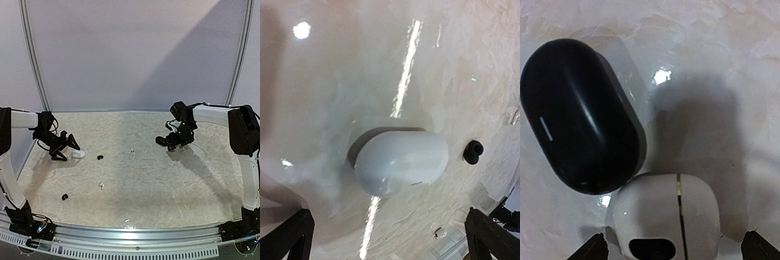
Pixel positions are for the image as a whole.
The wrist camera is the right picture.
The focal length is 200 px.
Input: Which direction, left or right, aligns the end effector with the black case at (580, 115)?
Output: left
